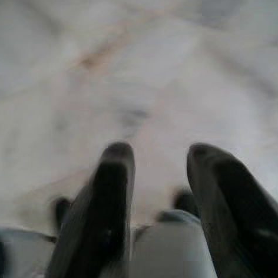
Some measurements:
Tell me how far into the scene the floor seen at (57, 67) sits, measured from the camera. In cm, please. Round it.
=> roughly 77cm
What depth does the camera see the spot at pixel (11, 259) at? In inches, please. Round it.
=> roughly 10in
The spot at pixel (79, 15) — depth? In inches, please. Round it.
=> roughly 31in
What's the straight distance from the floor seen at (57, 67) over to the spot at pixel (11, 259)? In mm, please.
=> roughly 650mm
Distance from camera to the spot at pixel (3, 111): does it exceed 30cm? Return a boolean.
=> true
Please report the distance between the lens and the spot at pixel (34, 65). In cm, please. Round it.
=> roughly 78cm
